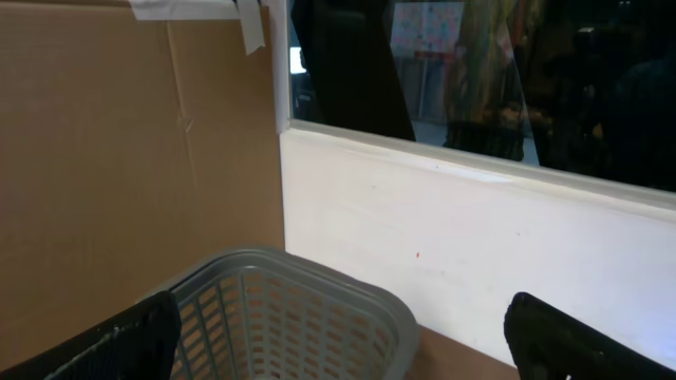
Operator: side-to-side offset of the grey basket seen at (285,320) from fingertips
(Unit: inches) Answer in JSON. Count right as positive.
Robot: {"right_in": -3.2}
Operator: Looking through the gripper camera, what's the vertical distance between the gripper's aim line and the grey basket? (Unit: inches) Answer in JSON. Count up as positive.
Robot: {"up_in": -12.6}
